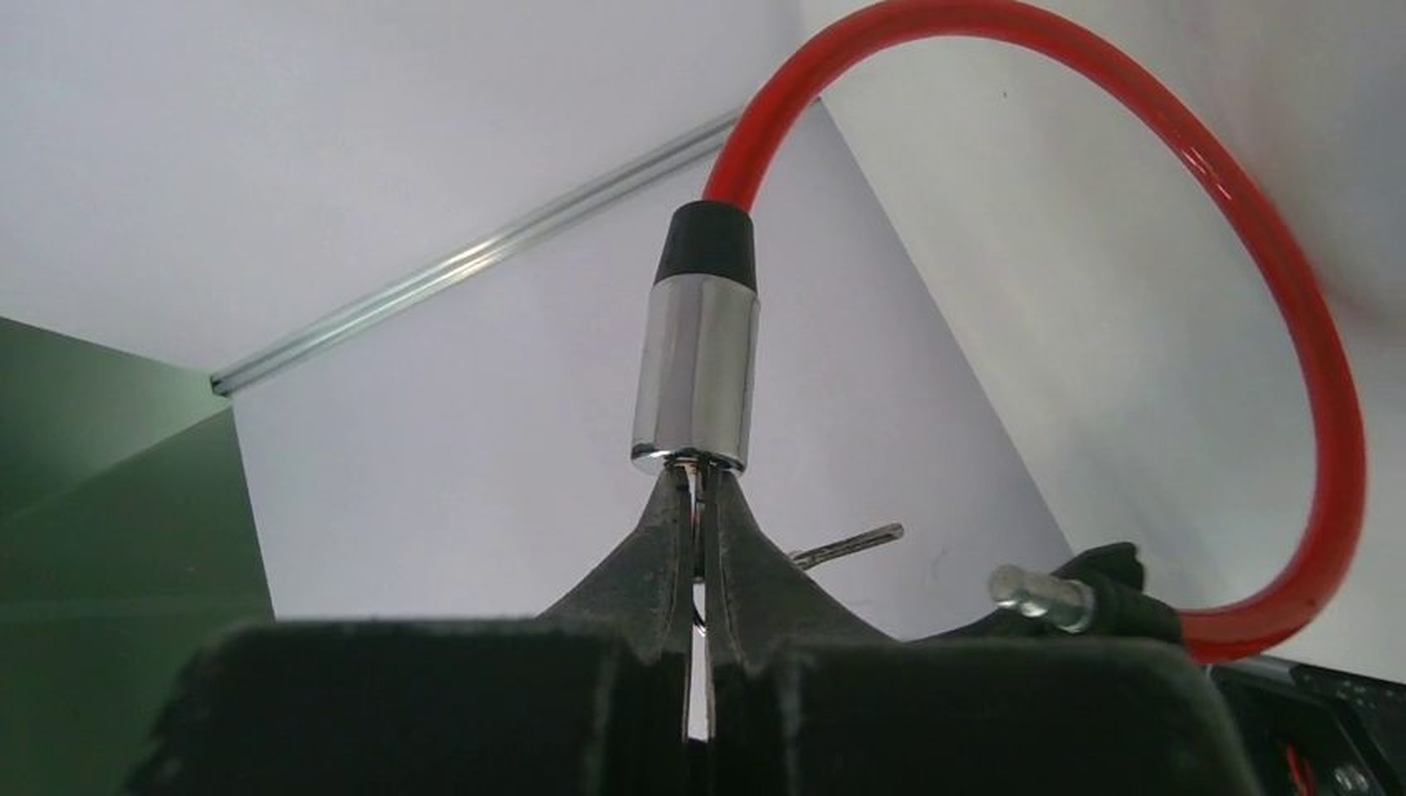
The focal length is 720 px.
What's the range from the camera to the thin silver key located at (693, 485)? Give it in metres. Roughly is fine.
0.13 m.

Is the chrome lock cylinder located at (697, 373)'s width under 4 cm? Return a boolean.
True

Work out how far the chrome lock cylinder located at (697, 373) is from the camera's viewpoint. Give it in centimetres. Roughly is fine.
14 cm.

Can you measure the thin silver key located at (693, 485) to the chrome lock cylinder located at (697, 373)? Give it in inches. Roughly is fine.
1 in.

